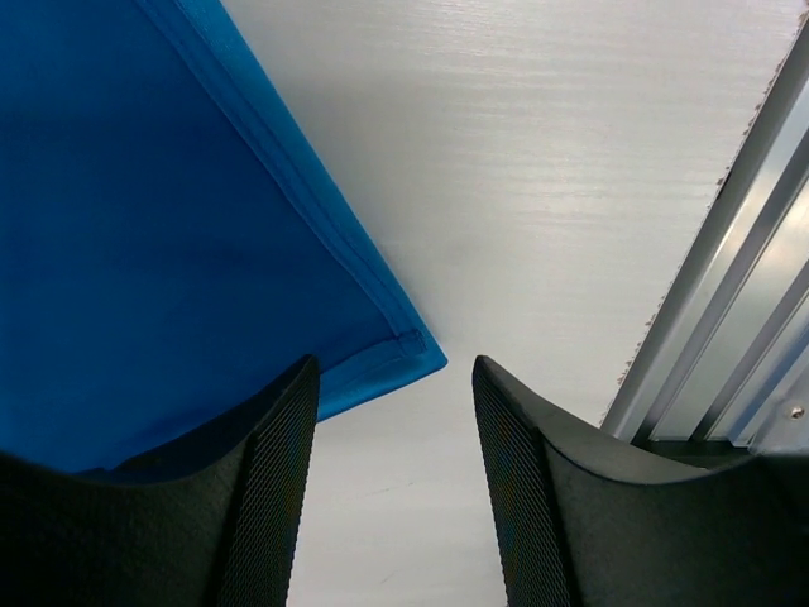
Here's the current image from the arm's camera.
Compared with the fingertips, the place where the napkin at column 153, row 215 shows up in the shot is higher.
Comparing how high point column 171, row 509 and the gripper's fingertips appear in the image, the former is lower.
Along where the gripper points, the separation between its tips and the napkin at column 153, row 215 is 36 millimeters.
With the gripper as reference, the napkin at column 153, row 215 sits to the left.
